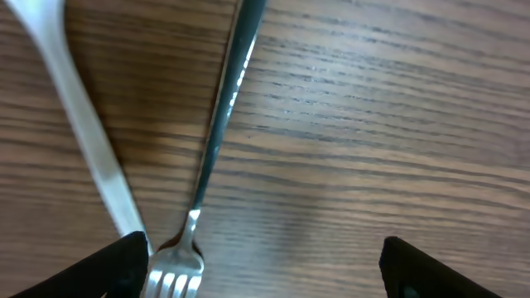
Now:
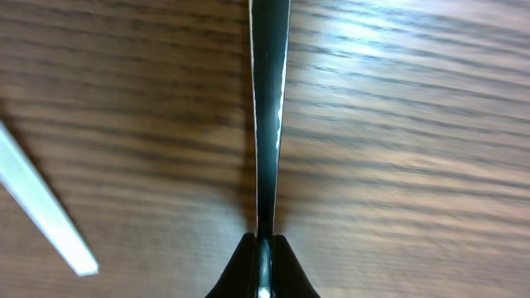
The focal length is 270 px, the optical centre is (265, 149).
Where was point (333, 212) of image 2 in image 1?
[338, 196]
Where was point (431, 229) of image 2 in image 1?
[407, 208]
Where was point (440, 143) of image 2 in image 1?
[406, 143]
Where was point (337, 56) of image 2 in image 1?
[338, 85]
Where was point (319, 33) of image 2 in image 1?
[327, 71]
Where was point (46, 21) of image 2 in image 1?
[149, 61]
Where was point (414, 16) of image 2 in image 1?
[383, 61]
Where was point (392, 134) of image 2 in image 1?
[375, 137]
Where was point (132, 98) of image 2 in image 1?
[200, 113]
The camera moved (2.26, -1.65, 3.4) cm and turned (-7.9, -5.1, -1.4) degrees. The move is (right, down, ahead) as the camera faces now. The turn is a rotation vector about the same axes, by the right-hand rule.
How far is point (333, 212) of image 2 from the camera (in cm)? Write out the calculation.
Same point in image 1: (338, 196)
Lens distortion: small
Corrected for the turn = (338, 196) rotated by (7.9, 5.1, 1.4) degrees = (362, 161)
Disparity in y = 161 - 212 = -51 px
Pixels from centre = 161 - 149 = 12 px
Depth = (focal length * move down - pixels from centre * move ahead) / disparity = (270 * (-1.65) - 12 * 3.4) / (-51) = (-445.5 - 40.8) / (-51) = -486.3 / (-51) = 9.5 cm
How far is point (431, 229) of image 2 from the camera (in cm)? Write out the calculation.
Same point in image 1: (407, 208)
Lens distortion: small
Corrected for the turn = (407, 208) rotated by (7.9, 5.1, 1.4) degrees = (435, 176)
Disparity in y = 176 - 229 = -53 px
Pixels from centre = 176 - 149 = 27 px
Depth = (focal length * move down - pixels from centre * move ahead) / disparity = (270 * (-1.65) - 27 * 3.4) / (-53) = (-445.5 - 91.8) / (-53) = -537.3 / (-53) = 10.1 cm
